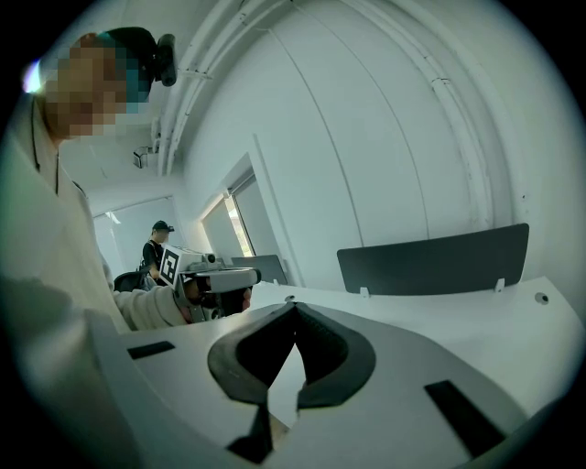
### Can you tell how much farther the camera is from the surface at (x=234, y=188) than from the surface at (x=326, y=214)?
Roughly 64.8 cm.

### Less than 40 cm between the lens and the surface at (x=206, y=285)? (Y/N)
Y.

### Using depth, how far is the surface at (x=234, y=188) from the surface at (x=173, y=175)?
Roughly 190.1 cm.

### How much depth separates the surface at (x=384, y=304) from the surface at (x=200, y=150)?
Roughly 94.5 cm.

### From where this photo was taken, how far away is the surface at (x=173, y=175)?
Roughly 199.1 cm.

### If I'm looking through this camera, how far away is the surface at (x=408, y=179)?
Roughly 44.4 cm.

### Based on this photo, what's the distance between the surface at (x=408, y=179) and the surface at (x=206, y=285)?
Roughly 71.2 cm.

